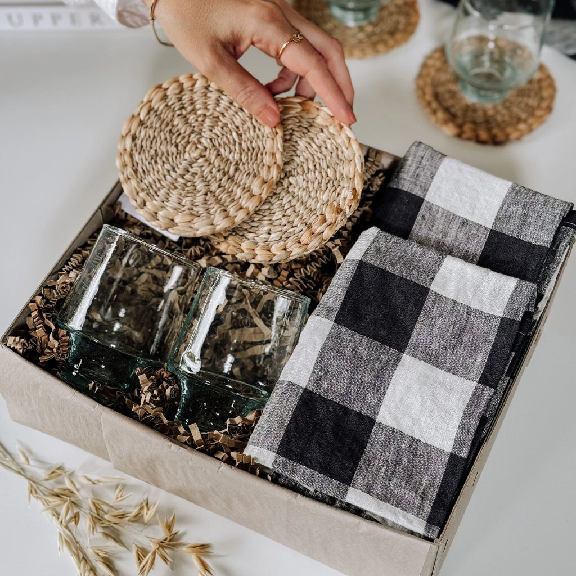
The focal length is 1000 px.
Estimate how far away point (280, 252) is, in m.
0.534
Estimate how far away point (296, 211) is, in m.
0.546
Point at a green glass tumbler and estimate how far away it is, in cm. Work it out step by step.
Location: (124, 309)
Edges: (81, 390), (157, 247)
Apparent span = √((157 - 81)² + (390 - 247)²) = 162 px
Actual span ≈ 8.8 cm
Depth = focal length · actual span / apparent span = 1000 · 8.8 / 162 = 54.3 cm
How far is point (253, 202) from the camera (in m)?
0.536
